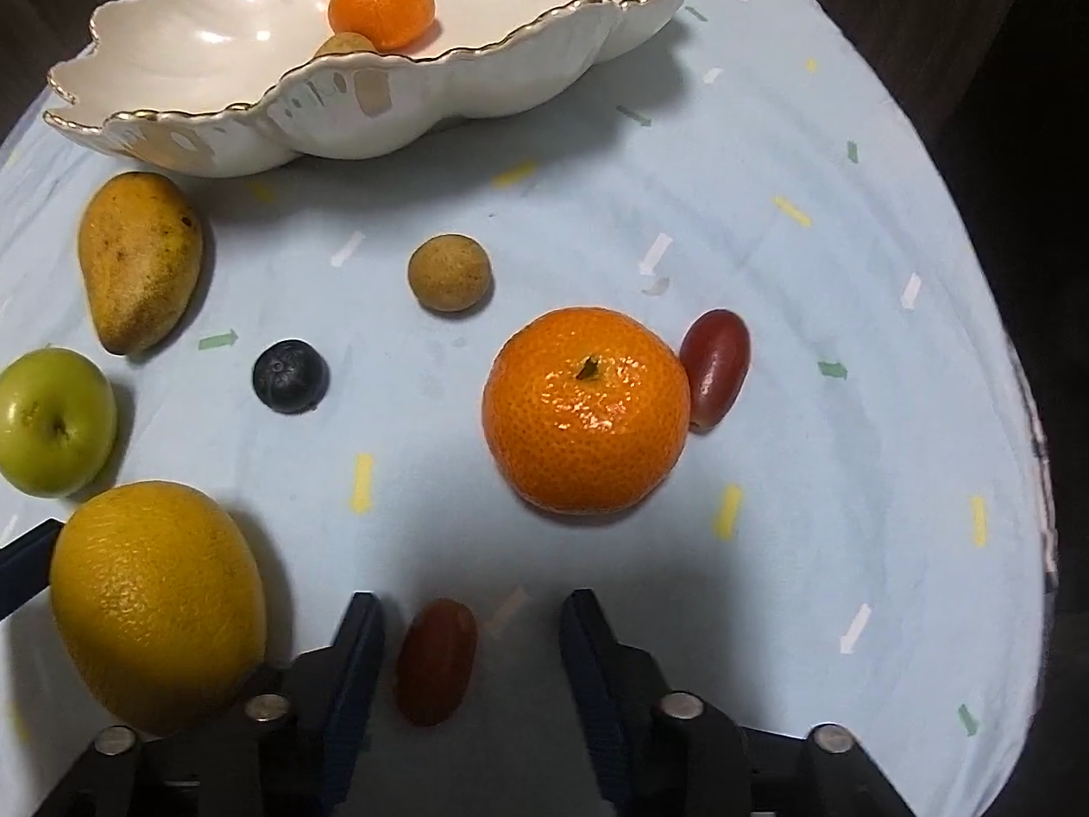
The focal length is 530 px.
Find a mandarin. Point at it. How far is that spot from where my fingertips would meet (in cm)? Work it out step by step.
Where the fingertips would meet: pixel (475, 613), depth ≈ 12.9 cm
Mandarin: pixel (585, 395), depth ≈ 10.0 cm
Ahead = object depth − fingertip depth = 10.0 − 12.9 = -2.9 cm
Right of the fingertips ≈ 2.1 cm
Down from the fingertips ≈ -5.0 cm
Total distance = √(ahead² + right² + down²) = √((-2.9)² + 2.1² + (-5.0)²) = 6.1 cm
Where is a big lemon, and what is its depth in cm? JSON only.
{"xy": [159, 610], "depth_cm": 8.9}
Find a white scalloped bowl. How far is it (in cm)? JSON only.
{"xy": [230, 107], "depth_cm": 10.5}
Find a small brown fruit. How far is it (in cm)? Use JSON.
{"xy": [451, 270], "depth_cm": 13.2}
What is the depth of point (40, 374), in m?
0.116
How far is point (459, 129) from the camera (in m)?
0.164
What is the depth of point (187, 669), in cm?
9.1
